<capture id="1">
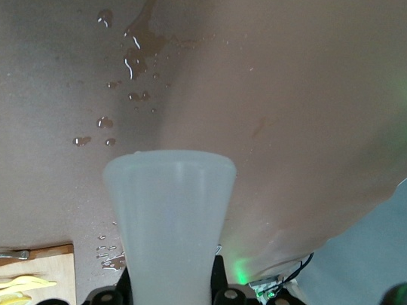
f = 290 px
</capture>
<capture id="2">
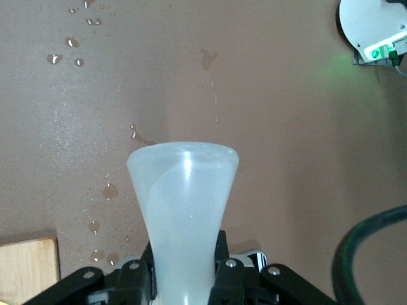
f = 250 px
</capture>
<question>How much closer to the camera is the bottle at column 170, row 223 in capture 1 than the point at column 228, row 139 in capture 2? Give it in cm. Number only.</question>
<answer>31</answer>
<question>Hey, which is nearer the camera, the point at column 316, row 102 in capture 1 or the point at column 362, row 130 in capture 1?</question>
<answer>point at column 316, row 102 in capture 1</answer>
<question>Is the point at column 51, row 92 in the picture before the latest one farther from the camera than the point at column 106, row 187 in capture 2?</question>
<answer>No.</answer>
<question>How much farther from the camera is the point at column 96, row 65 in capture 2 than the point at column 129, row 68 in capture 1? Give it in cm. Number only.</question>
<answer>9</answer>
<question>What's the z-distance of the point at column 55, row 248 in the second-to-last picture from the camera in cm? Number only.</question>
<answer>44</answer>
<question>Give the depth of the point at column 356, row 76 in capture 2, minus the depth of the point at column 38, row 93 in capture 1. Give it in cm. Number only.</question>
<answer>30</answer>
